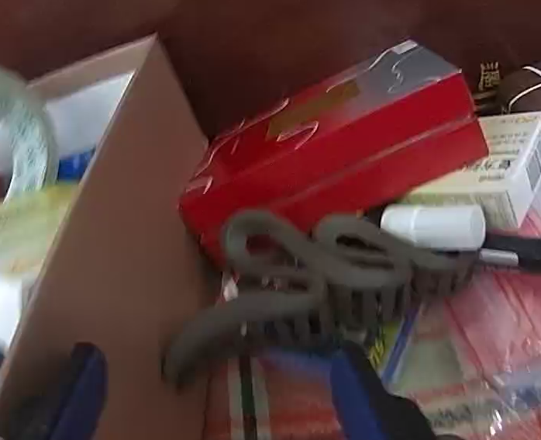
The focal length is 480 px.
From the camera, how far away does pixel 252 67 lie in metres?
0.249

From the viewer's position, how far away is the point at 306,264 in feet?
0.540

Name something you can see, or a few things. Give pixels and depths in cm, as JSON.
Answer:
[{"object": "red box", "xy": [337, 153], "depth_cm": 17.9}, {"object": "brown cardboard box", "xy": [112, 316], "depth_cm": 13.1}]

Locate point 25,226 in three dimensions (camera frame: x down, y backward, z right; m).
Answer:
(0.002, -0.136, -0.077)

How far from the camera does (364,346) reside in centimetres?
17.3

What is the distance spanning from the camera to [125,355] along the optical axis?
13.3 cm

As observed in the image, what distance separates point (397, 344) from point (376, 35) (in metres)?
0.161

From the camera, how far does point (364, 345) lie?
0.567 feet

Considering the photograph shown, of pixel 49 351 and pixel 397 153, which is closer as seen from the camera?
pixel 49 351

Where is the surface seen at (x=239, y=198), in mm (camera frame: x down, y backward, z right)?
(-9, -190, -12)

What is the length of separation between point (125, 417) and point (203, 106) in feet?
0.597

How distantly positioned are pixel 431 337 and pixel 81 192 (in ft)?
0.472

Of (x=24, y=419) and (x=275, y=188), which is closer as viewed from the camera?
(x=24, y=419)

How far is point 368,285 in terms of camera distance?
155 mm

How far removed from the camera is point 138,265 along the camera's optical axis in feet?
0.501

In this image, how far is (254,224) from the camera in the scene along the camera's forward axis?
0.179 meters

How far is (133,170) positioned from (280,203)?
59 millimetres

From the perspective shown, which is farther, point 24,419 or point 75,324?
point 75,324
